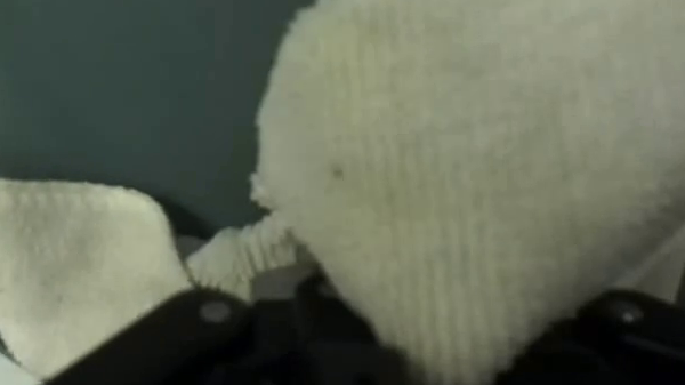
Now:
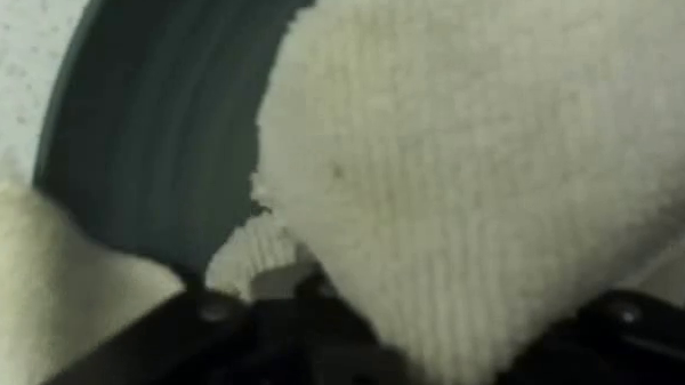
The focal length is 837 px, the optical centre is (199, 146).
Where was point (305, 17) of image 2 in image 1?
moved
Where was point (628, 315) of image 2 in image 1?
on the gripper
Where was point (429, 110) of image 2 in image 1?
moved
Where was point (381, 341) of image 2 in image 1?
on the gripper
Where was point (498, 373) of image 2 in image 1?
on the gripper
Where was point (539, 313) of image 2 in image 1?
on the gripper
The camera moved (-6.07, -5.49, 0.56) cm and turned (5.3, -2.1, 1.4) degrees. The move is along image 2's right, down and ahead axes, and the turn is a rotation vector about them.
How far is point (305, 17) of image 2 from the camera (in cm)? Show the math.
In image 1: it moved, so can't triangulate
Depth by eye: about 13.7 cm
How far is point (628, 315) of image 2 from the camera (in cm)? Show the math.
In image 1: it moves with the camera, so can't triangulate
Depth by eye: about 11.8 cm
